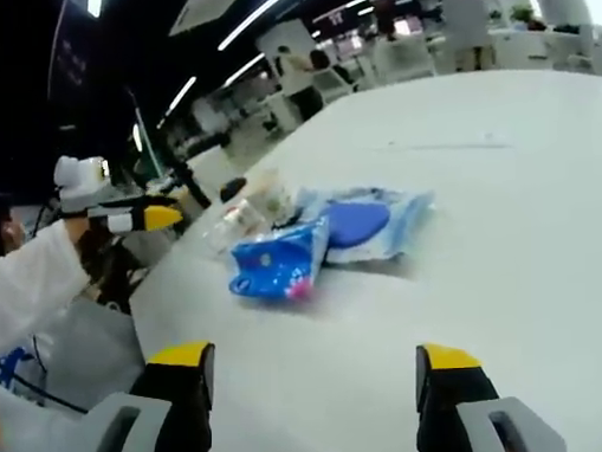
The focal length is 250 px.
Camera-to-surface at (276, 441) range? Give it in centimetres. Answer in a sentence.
From the viewpoint of this photo, the surface at (276, 441) is 15.7 centimetres away.
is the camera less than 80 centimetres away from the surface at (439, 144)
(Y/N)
Y.
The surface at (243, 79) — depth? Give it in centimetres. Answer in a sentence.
Measured from the camera, the surface at (243, 79) is 414.5 centimetres away.
